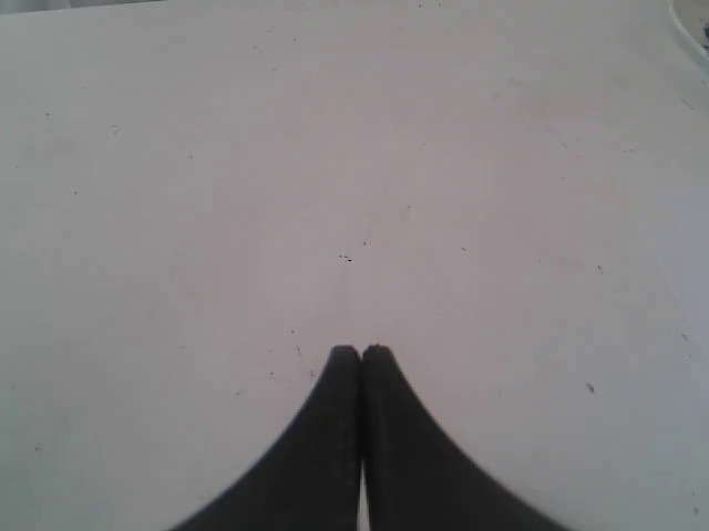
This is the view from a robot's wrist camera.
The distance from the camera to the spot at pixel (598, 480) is 22.1 centimetres.
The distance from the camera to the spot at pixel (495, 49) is 49.5 centimetres.
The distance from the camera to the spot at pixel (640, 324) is 27.4 centimetres.
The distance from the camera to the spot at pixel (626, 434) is 23.4 centimetres.
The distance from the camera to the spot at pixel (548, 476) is 22.4 centimetres.
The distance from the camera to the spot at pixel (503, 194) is 35.3 centimetres.
